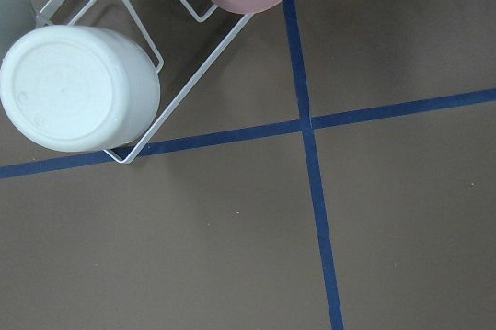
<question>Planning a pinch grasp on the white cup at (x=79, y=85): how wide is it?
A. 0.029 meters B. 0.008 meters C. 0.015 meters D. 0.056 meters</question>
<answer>D</answer>
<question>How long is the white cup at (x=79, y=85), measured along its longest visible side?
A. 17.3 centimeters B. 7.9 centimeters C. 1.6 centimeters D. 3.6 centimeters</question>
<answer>B</answer>
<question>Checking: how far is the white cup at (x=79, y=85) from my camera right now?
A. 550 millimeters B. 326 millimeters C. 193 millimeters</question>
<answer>C</answer>
